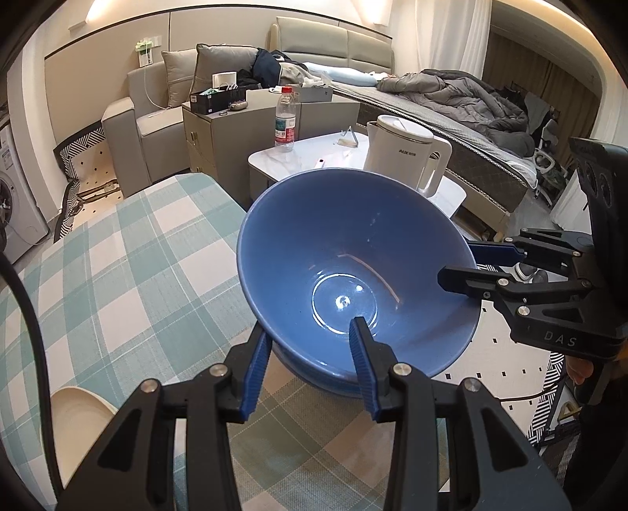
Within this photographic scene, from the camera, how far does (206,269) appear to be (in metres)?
0.305

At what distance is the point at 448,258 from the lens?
0.567 feet

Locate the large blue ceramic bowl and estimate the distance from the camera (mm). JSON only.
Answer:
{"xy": [353, 271], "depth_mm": 214}

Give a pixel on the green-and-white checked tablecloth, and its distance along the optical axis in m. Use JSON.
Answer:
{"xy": [118, 267], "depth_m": 0.282}

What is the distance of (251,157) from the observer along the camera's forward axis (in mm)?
702

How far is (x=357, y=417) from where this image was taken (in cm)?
20.5

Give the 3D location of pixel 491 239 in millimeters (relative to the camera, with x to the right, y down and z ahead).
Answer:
(1055, -126, 1130)

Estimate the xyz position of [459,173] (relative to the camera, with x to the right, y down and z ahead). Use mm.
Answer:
(831, -495, 1110)

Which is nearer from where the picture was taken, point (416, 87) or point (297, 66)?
point (297, 66)

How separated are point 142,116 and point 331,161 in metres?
1.520

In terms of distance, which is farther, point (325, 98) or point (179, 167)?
point (179, 167)

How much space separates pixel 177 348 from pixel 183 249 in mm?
154

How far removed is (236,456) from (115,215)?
1.519 feet

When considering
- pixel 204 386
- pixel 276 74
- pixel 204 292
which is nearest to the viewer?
pixel 204 386

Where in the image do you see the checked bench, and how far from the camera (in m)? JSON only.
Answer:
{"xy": [137, 252], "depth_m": 0.307}

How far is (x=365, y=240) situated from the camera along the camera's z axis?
21.2cm

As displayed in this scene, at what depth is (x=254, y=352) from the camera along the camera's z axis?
9.1 cm

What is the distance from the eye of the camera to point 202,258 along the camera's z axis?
0.315m

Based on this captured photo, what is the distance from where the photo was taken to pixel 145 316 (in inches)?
9.61

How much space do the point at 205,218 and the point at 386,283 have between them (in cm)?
30.5

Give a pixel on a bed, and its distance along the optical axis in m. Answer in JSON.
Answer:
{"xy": [451, 102], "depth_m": 1.394}
